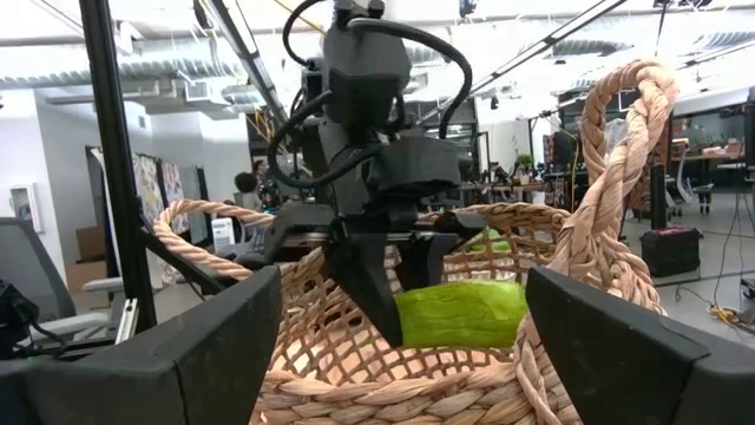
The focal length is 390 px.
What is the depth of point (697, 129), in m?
5.029
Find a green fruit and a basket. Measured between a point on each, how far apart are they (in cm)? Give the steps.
Green fruit: at (465, 313), depth ~ 22.1 cm
Basket: at (339, 394), depth ~ 15.2 cm
Difference in the image plane ~ 6.8 cm
Depth difference = 22.1 - 15.2 = 6.9 cm
Total distance = sqrt(difference in the image plane**2 + depth difference**2) = sqrt(6.8**2 + 6.9**2) = 9.7 cm
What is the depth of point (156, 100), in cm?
516.0
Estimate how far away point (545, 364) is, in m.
0.150
